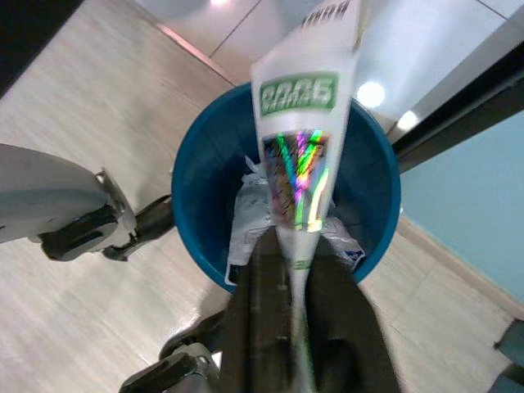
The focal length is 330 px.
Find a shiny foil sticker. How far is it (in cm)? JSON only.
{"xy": [297, 171], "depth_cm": 7.6}
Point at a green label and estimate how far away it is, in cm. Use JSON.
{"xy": [306, 90], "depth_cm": 7.4}
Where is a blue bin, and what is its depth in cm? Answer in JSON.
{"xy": [210, 163], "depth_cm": 51.6}
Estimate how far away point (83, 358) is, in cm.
67.2
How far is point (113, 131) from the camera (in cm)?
73.1
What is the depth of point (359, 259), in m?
0.416
